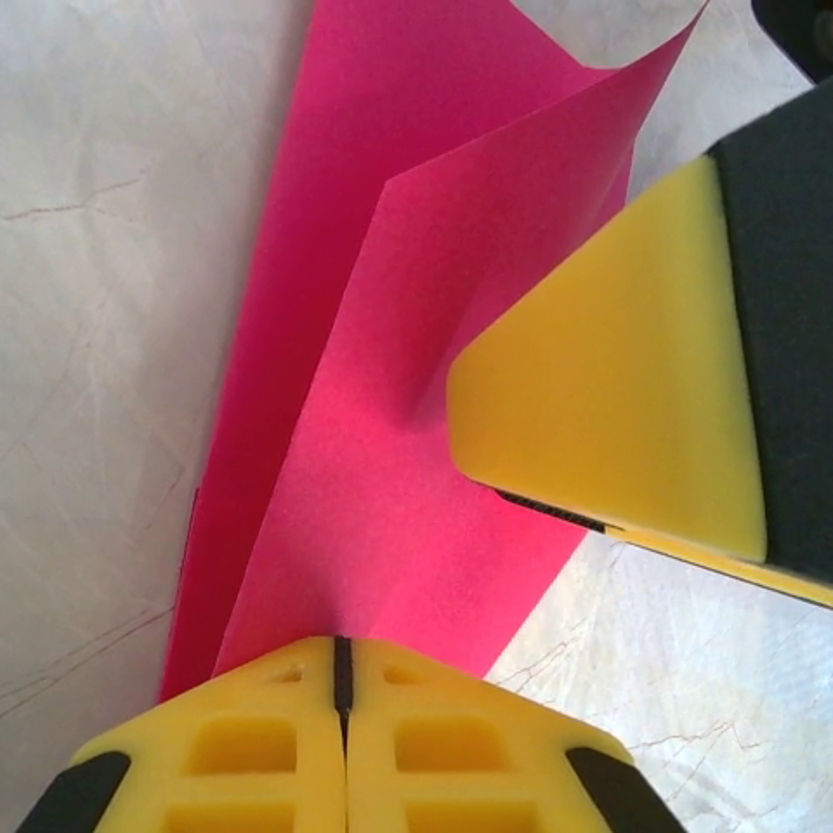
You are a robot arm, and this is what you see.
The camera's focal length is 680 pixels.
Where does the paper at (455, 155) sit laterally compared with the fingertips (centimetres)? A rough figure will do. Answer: Maybe 2 centimetres right.
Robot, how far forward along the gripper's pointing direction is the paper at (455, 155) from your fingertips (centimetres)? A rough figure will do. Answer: 5 centimetres.
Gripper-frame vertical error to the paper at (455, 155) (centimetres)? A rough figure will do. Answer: The gripper should go 6 centimetres up.
